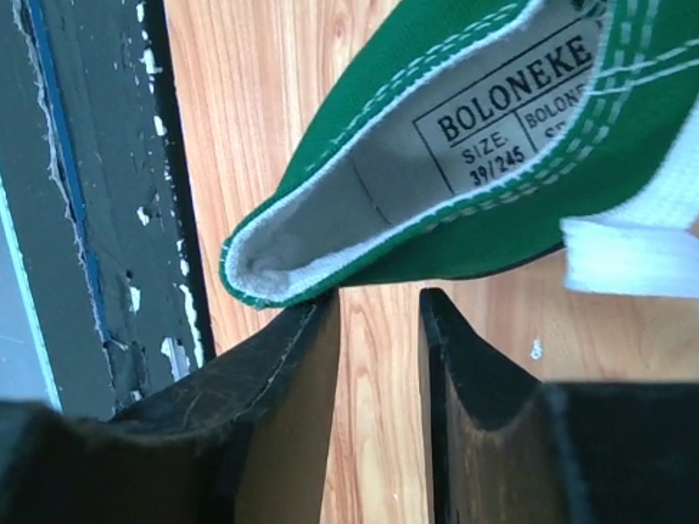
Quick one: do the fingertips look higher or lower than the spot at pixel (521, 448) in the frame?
Higher
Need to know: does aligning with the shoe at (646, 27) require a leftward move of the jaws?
No
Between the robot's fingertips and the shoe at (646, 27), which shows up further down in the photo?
The robot's fingertips
